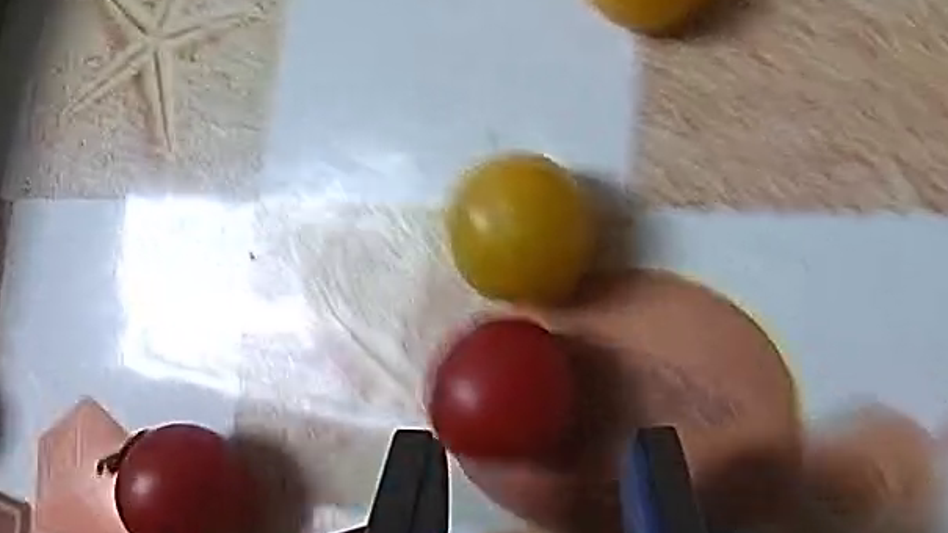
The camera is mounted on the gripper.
(1) Jaw opening for the yellow fruit seen at (521,220)? I need it in centimetres. A rough figure will do. Format: JSON
Solution: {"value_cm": 2}
